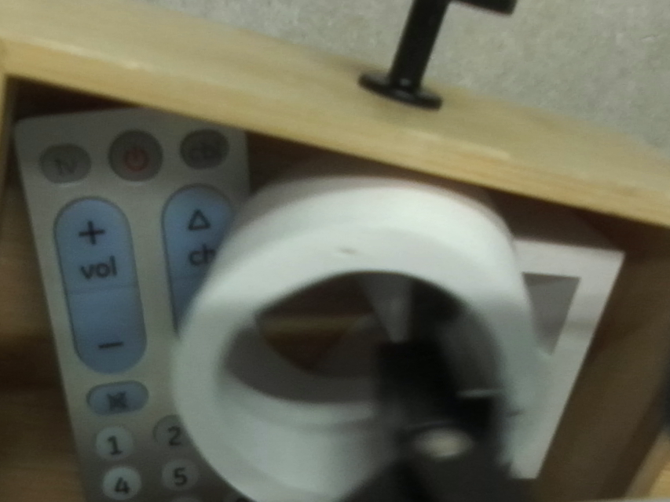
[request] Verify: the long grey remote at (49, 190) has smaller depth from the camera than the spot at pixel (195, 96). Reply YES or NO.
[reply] NO
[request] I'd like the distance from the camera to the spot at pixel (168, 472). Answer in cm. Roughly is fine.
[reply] 21
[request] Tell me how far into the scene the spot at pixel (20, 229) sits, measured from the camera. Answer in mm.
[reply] 190
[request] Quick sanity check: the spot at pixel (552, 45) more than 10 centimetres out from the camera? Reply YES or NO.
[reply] YES
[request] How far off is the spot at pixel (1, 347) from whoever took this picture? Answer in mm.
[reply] 202
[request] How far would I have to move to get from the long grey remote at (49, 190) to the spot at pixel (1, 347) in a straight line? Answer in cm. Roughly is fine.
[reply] 5
